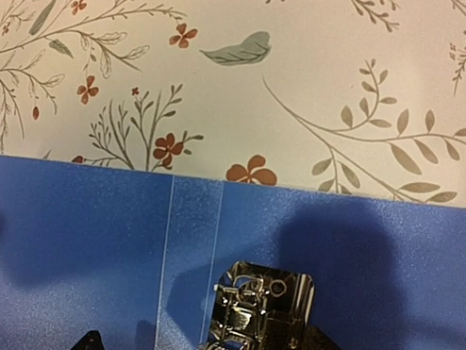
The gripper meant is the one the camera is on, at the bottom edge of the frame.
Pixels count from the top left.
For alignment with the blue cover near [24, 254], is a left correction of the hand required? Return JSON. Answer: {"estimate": true}
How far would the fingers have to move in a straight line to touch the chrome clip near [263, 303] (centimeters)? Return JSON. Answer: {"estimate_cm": 2.4}
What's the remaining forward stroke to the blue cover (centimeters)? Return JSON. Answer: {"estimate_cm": 6.0}
